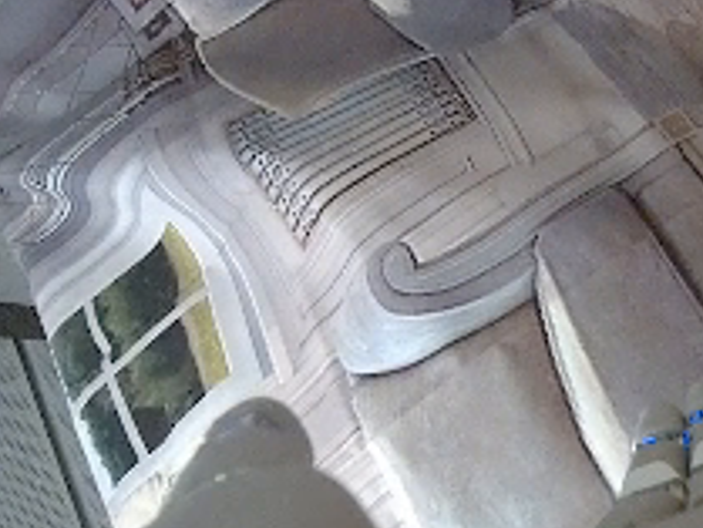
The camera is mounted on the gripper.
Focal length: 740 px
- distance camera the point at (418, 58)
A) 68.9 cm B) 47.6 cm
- A
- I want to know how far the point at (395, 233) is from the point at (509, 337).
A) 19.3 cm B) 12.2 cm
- B
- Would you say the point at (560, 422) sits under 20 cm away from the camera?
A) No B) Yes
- A
